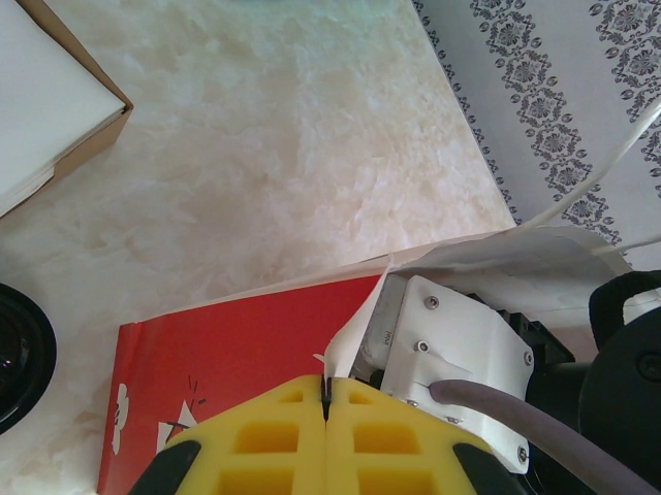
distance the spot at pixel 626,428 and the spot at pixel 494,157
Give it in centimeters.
~69.3 centimeters
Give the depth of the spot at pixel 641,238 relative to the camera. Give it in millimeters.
~618 millimeters
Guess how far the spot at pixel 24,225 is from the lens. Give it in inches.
~10.3 inches
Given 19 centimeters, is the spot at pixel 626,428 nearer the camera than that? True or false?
true
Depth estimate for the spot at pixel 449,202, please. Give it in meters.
~0.554 meters
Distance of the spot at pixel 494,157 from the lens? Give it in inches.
~27.8 inches
